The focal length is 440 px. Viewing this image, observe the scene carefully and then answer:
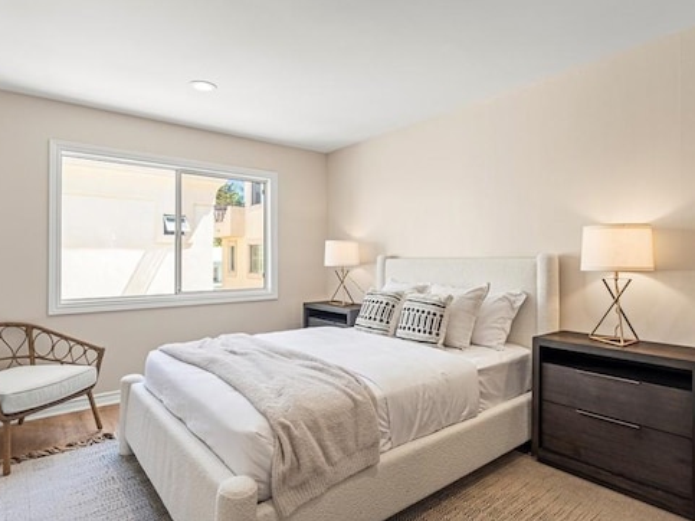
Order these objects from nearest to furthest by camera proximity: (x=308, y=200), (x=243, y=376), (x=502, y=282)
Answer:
(x=243, y=376) → (x=502, y=282) → (x=308, y=200)

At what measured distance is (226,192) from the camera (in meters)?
4.59

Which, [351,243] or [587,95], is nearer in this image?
[587,95]

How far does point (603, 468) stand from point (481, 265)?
5.00 ft

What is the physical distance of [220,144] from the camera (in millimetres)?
4379

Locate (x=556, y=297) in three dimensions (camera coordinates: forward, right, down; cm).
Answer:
(286, 140, 25)

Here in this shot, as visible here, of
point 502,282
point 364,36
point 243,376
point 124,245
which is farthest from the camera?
point 124,245

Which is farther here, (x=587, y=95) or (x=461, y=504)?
(x=587, y=95)

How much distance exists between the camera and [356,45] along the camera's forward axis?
8.34 feet

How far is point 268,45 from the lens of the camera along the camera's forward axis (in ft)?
8.44

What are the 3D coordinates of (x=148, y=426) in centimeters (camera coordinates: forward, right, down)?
(231, -101, 85)

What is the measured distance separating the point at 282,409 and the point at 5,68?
2934 millimetres

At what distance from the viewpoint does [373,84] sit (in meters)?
3.11

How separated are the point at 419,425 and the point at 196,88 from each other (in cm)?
274

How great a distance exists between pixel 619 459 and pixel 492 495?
2.24 feet

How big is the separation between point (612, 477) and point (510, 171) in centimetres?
206

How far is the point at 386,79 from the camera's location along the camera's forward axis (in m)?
3.03

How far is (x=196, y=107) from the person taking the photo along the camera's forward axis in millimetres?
3622

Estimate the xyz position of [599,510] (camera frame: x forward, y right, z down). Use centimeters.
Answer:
(208, 122, 121)

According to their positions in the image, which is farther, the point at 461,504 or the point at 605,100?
the point at 605,100

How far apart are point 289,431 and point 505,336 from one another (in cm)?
186

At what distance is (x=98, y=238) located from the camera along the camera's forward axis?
389 centimetres

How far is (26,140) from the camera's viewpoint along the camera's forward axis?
343cm
